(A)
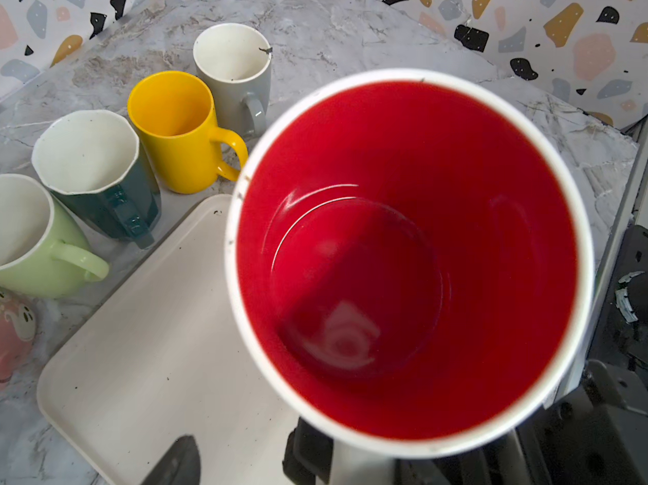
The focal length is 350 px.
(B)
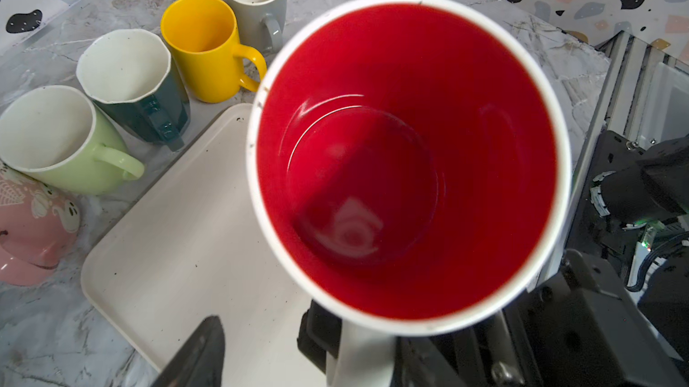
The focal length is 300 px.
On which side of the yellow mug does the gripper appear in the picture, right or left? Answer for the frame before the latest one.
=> Right
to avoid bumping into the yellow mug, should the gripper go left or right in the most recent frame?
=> Right
